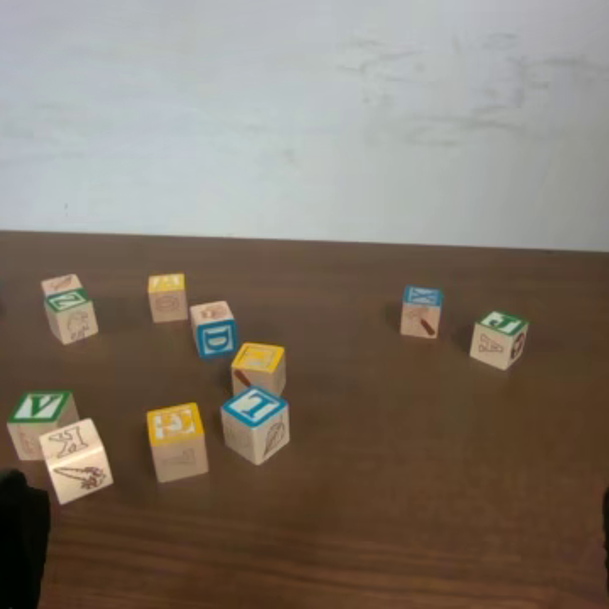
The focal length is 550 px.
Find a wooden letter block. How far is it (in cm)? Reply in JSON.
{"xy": [175, 425], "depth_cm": 32.7}
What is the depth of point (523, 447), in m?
0.35
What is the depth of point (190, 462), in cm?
32.5
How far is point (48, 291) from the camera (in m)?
0.47
